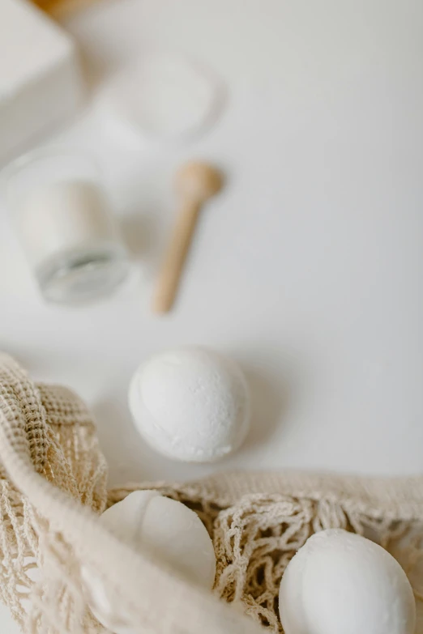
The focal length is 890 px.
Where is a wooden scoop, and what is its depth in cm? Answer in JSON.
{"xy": [182, 235], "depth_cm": 53.1}
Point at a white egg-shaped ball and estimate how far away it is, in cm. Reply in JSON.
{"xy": [190, 405], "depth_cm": 43.6}
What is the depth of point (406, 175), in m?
0.55
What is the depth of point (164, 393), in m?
0.44
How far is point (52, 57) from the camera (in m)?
0.54
